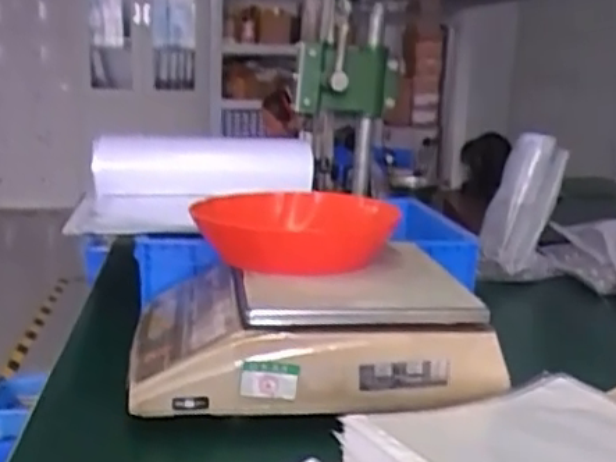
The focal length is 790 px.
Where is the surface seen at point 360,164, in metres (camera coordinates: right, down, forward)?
(0.092, -0.114, 1.367)

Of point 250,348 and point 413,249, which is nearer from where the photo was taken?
point 250,348

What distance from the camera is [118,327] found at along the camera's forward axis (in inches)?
40.86

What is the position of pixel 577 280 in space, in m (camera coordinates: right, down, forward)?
(0.373, 0.068, 1.096)

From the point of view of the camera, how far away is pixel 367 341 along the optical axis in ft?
2.103

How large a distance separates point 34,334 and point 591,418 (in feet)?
6.828

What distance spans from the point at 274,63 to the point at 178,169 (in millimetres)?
1840

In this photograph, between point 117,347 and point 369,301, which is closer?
point 369,301

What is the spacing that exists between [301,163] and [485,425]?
51.0 cm

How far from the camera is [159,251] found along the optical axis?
0.844m

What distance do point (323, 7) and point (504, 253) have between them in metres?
0.465

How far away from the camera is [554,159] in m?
1.105

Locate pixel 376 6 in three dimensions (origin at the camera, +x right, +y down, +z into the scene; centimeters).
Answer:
(10.2, -33.8, 118.5)

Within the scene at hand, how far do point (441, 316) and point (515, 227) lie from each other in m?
0.512

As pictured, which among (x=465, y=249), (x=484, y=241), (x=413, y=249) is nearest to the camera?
(x=413, y=249)

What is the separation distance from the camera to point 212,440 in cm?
65.8

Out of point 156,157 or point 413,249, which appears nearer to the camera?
point 413,249

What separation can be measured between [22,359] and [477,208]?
1494mm

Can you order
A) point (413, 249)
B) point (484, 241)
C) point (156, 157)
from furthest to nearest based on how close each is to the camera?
point (484, 241), point (156, 157), point (413, 249)

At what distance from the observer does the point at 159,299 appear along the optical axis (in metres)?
0.834

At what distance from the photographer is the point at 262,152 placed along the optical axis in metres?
1.021

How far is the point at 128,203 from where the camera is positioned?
0.989m

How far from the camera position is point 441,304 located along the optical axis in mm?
664
